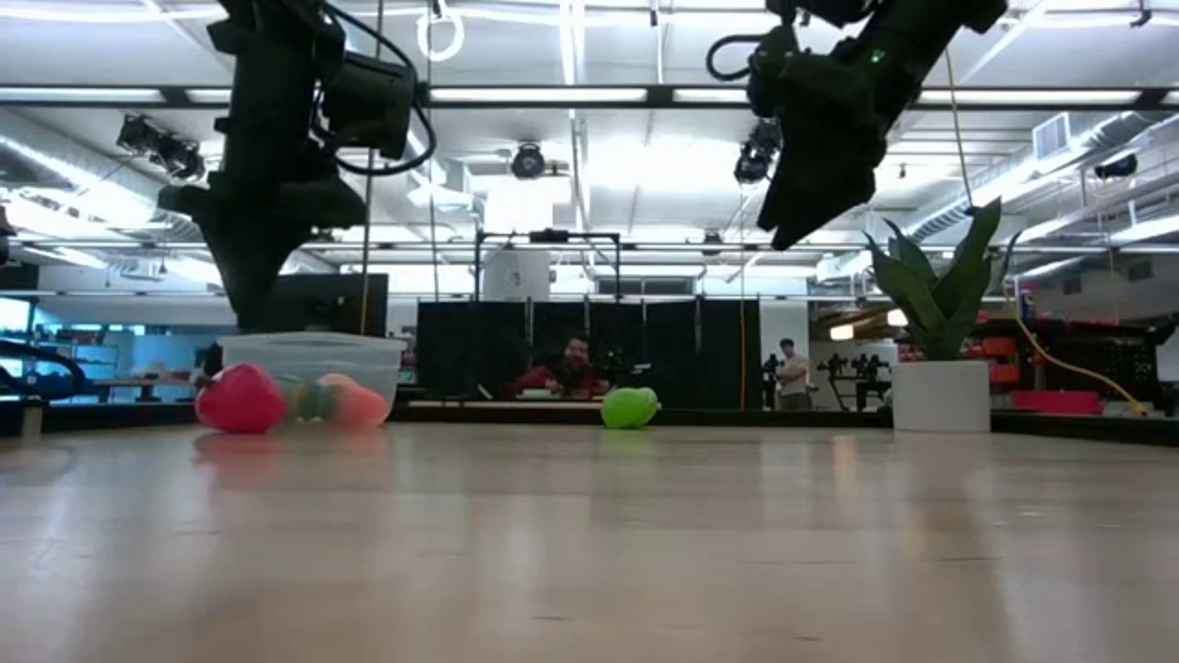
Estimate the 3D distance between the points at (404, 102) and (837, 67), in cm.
32.7
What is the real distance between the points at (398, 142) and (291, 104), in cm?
8.3
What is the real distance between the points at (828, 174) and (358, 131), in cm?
36.5
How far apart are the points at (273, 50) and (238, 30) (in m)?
0.03
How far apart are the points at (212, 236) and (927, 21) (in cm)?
53.5
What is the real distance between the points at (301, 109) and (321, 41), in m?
0.06
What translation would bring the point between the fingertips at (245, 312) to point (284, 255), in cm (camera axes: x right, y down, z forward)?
3.1, -4.5, -0.1
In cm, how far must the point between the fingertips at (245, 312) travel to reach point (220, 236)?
6.0
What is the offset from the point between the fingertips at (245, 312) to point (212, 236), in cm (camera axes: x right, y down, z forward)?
-1.7, -5.7, -1.5
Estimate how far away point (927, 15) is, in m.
0.40
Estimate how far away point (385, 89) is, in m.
0.48
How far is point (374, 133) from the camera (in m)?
0.50
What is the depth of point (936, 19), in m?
0.40
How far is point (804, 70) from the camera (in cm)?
36.5
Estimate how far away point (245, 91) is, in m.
0.45
